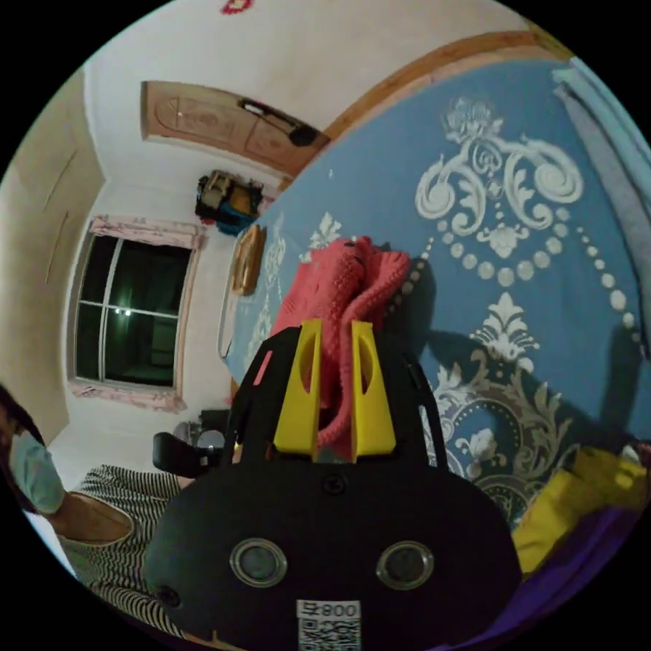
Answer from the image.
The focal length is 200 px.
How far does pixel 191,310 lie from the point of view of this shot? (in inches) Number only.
184.4

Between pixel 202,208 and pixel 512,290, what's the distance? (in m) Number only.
5.359

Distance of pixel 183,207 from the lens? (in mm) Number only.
4003

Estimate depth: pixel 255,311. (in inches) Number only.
57.6

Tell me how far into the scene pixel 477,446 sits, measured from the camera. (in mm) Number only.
258

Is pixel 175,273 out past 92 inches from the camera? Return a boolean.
True

